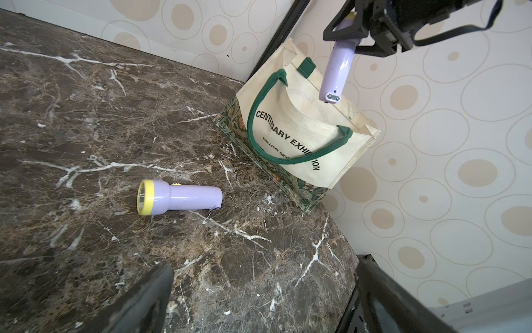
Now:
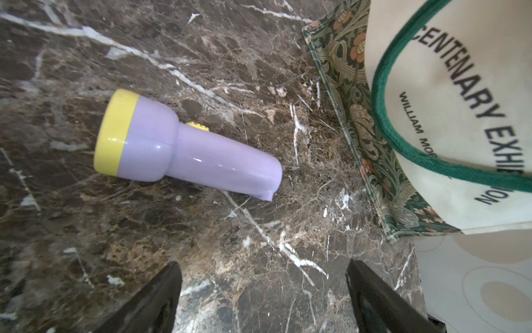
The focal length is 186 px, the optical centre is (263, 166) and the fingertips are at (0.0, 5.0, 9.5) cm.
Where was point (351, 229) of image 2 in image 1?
[278, 213]
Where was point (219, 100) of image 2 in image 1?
[180, 172]
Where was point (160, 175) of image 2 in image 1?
[166, 208]
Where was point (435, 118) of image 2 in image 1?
[277, 143]
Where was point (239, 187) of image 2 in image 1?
[202, 204]
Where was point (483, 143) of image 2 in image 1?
[293, 147]
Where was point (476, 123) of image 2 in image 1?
[286, 141]
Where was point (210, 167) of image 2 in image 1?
[186, 199]
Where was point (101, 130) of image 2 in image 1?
[144, 194]
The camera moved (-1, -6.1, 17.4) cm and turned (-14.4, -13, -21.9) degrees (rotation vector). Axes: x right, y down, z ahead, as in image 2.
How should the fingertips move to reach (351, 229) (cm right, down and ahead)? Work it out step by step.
In image 1: (278, 213)
Lens distortion: small
With the camera's turn undone = (278, 213) rotated by (14.4, 13, 21.9) degrees = (310, 177)
Disparity in y = 177 - 229 = -52 px
Pixels from centre = 177 - 166 = 11 px
Depth = (focal length * move down - pixels from centre * move ahead) / disparity = (186 * (-6.1) - 11 * 17.4) / (-52) = (-1134.6 - 191.4) / (-52) = -1326 / (-52) = 25.5 cm
Right of the camera ~ 12.0 cm
Down from the camera ~ 8.1 cm
From the fingertips = (right, down, depth) - fingertips = (12.0, 8.1, 25.5) - (0.0, 5.0, 9.5) = (12.0, 3.1, 16.0) cm
Between the fingers? no
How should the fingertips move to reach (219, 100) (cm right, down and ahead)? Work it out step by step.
In image 1: (180, 172)
Lens distortion: small, but non-square pixels can throw off triangulation
Depth ~ 17.3 cm
Right of the camera ~ -4.1 cm
Down from the camera ~ -5.7 cm
From the fingertips = (right, down, depth) - fingertips = (-4.1, -5.7, 17.3) - (0.0, 5.0, 9.5) = (-4.1, -10.7, 7.8) cm
Between the fingers? no
